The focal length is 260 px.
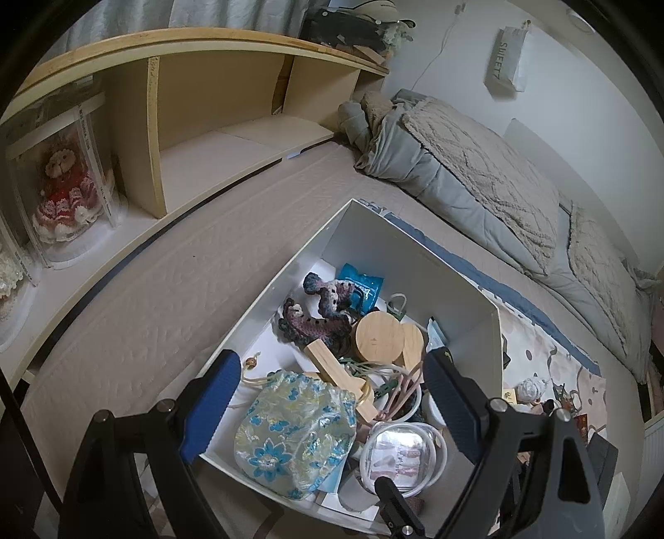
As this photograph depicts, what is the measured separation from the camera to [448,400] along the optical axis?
0.269 ft

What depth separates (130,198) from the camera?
0.319m

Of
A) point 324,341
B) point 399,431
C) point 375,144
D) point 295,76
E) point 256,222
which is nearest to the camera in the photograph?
point 399,431

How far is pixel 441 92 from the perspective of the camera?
0.758 metres

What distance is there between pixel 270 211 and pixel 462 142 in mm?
601

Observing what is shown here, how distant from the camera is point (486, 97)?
0.679 m

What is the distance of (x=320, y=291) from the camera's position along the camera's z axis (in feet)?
0.865

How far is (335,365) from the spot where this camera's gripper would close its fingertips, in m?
0.112

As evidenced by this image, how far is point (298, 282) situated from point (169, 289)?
175 millimetres

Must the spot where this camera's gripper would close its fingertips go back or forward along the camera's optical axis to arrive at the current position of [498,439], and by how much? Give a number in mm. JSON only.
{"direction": "back", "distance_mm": 79}

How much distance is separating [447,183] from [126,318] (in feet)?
2.505

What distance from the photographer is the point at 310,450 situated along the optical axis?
6.05 inches

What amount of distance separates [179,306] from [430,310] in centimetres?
34.7

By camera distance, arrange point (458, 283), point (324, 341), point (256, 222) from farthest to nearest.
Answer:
point (256, 222) > point (458, 283) > point (324, 341)

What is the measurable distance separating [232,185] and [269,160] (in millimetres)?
117

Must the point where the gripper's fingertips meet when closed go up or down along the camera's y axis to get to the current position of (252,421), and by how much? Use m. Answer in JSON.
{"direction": "down", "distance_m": 0.066}

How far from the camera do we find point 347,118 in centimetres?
66.1

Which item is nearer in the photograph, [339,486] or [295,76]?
[339,486]

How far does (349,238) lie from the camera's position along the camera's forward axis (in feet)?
1.122

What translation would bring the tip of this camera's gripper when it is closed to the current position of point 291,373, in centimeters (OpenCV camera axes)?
(-3.2, 4.1, 7.8)

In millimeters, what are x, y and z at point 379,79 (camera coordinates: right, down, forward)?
(216, -881, 816)

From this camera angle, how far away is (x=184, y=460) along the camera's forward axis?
50 mm

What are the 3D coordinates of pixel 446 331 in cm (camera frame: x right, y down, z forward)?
(18.3, 7.3, 36.5)

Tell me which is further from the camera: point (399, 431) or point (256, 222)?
point (256, 222)

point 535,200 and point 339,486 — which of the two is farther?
point 535,200

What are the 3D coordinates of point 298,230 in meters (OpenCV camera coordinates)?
(-0.054, -0.093, 0.427)

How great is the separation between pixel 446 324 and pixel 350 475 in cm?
25.9
